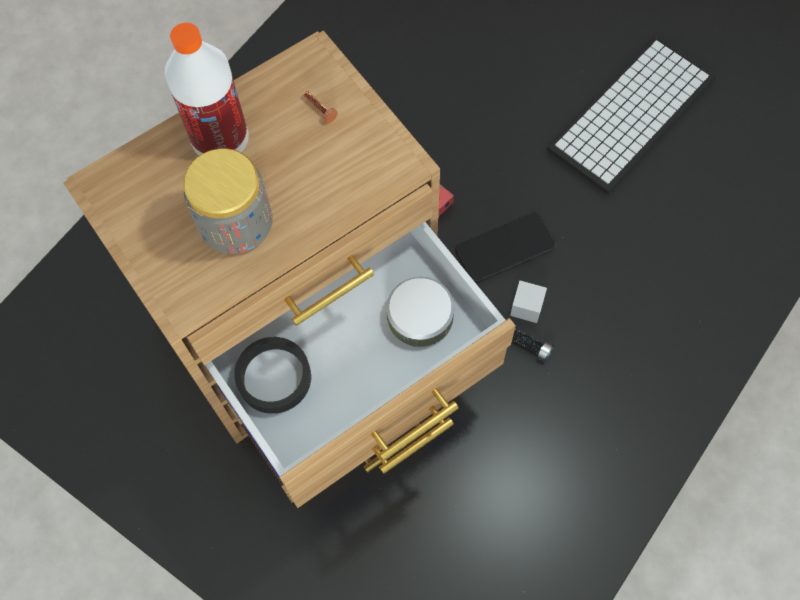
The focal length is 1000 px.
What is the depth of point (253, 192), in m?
1.049
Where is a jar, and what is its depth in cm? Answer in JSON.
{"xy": [227, 201], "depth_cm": 104.3}
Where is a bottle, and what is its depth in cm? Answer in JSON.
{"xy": [204, 92], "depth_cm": 105.1}
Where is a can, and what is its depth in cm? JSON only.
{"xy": [420, 311], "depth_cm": 124.1}
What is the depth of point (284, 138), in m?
1.188
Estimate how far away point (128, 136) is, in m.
2.688
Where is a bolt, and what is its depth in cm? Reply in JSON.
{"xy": [322, 108], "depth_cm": 118.8}
